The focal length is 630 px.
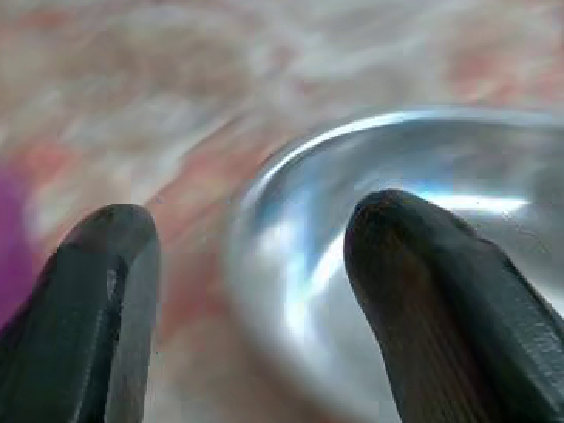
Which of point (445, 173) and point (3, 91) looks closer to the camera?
point (445, 173)

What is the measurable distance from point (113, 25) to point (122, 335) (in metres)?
0.518

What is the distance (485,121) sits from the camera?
268mm

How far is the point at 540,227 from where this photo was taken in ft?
0.852

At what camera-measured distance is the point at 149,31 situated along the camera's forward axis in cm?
51.7

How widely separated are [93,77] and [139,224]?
15.31 inches

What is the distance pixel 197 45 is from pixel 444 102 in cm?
20.3

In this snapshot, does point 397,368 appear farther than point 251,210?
No

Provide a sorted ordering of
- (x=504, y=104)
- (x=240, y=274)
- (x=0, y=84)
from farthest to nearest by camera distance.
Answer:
(x=0, y=84)
(x=504, y=104)
(x=240, y=274)

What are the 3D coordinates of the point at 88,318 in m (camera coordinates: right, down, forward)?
(-0.020, 0.011, 0.065)

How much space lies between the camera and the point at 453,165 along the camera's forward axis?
269 mm

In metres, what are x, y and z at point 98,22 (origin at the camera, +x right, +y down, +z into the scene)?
(-0.167, -0.172, 0.546)

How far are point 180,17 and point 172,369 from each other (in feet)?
1.282

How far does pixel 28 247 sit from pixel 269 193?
9.4cm

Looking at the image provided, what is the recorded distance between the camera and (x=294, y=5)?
544 millimetres

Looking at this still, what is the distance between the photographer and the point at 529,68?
415mm

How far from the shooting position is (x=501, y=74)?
1.341ft

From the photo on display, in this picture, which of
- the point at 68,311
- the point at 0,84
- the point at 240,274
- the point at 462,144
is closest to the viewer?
the point at 68,311

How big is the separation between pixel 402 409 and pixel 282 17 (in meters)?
0.470

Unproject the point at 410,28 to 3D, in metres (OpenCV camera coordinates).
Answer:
(0.096, -0.139, 0.482)

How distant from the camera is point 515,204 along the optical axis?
0.264 metres

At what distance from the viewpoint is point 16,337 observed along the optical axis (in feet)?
0.208

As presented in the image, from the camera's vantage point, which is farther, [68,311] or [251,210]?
[251,210]
